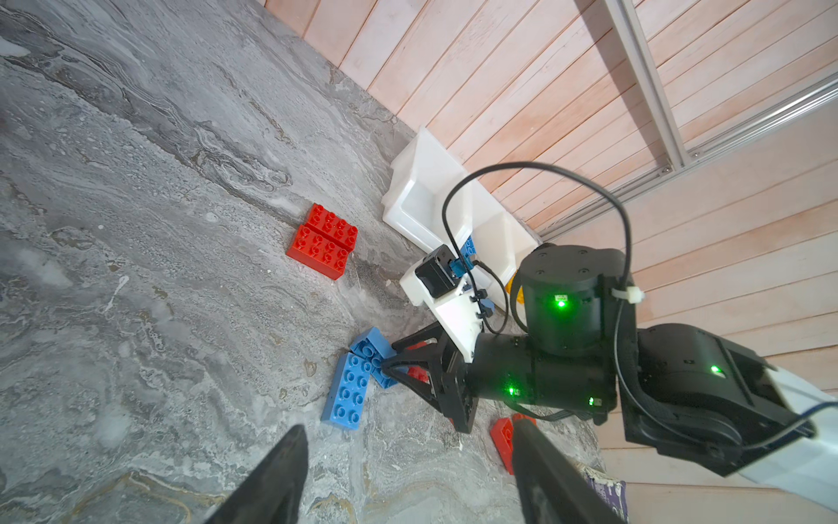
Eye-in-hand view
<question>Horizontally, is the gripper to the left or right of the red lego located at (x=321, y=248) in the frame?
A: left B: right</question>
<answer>B</answer>
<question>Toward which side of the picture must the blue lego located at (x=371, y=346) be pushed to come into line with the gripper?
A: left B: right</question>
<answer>B</answer>
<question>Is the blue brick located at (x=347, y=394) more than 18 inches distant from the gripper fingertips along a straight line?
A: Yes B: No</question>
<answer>B</answer>
